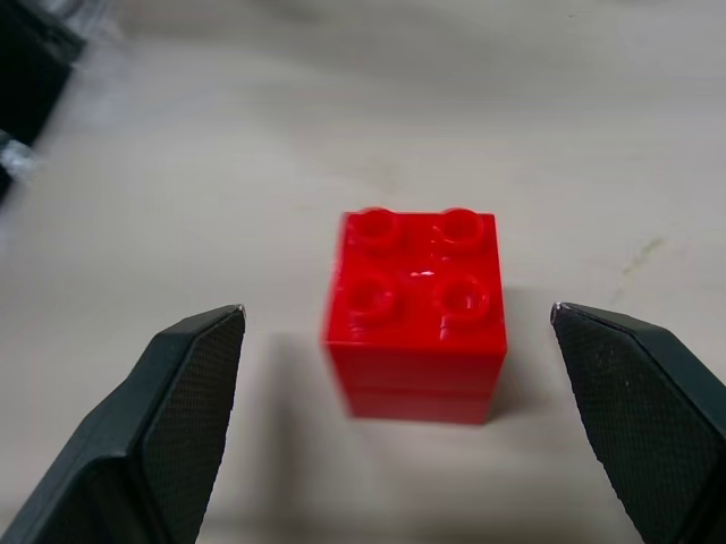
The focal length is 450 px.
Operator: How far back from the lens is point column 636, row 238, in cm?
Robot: 12.6 cm
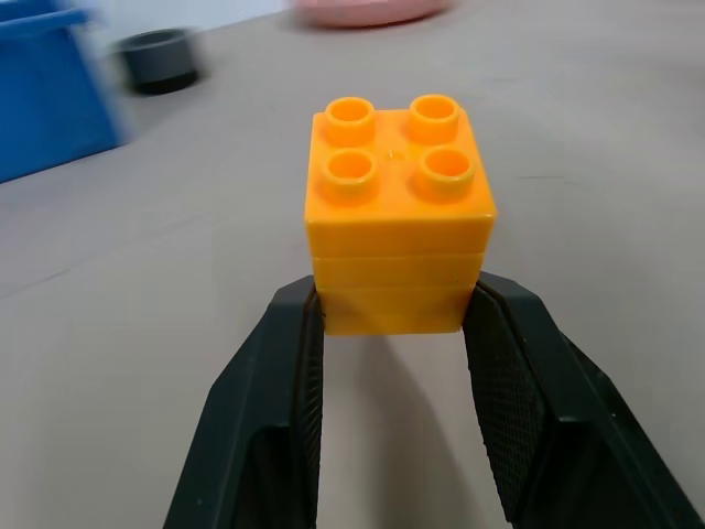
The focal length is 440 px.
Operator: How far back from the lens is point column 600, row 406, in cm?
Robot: 5.9 cm
